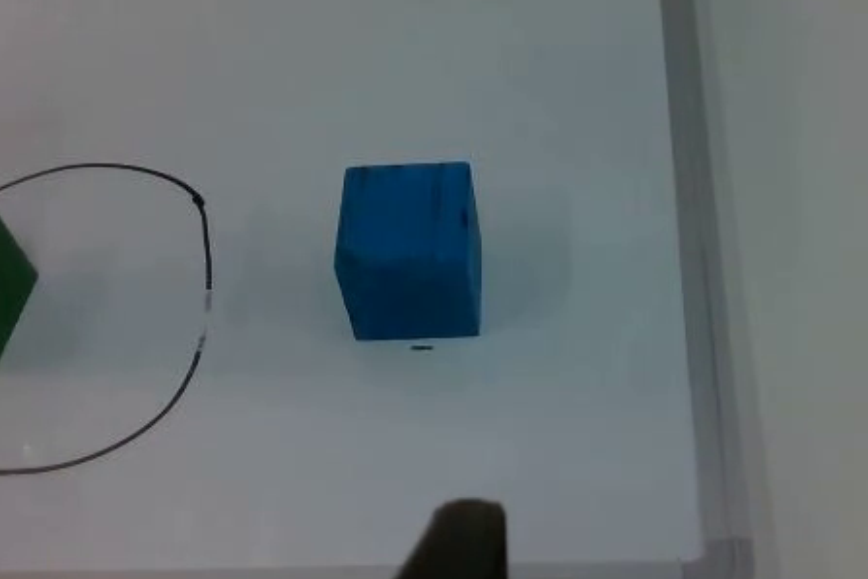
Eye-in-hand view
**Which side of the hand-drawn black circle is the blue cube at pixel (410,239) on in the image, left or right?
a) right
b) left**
a)

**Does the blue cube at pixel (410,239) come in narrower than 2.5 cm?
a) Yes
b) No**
b)

